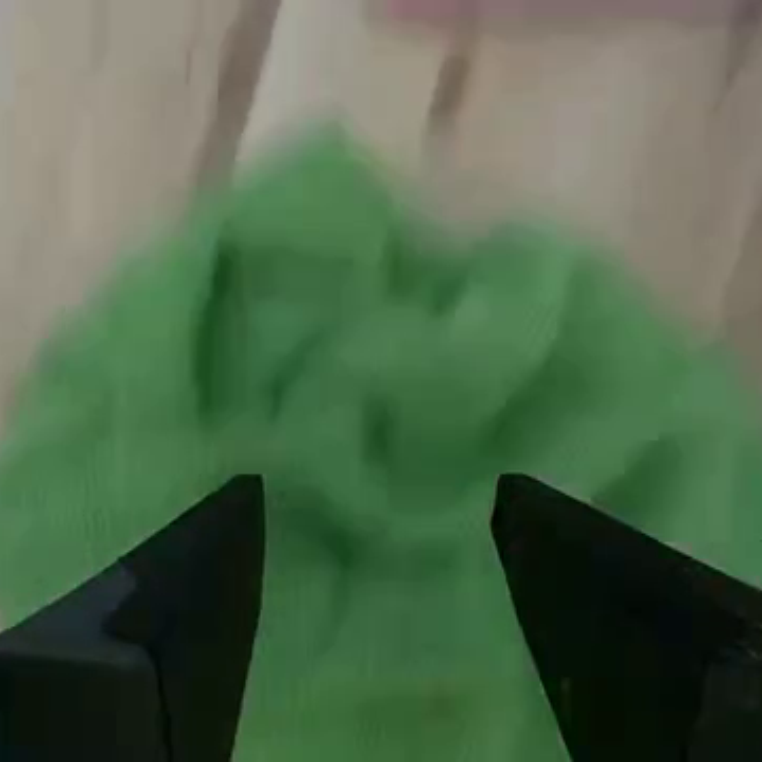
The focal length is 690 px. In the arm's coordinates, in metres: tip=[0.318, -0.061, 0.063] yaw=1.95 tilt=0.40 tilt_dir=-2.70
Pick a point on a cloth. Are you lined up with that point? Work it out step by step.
Cloth: at (384, 382)
Where the gripper would land: (373, 477)
Offset right in the image ≈ 0.003 m
Offset up in the image ≈ 0.024 m
Image right, in the arm's axes = (cos(yaw), sin(yaw)) = (cos(1.95), sin(1.95)) = (-0.370, 0.929)
Image up, in the arm's axes = (-sin(yaw), cos(yaw)) = (-0.929, -0.370)
Move = offset right × image right + offset up × image up = 0.003 × (-0.370, 0.929) + 0.024 × (-0.929, -0.370) = (-0.023, -0.006) m
Goal = tip + move = (0.318, -0.061) + (-0.023, -0.006) = (0.295, -0.067) m
Distance to move = √((-0.023)² + (-0.006)²) = 0.024 m
Lined up (within 0.02 m)? 0.024 ≥ 0.02, so no
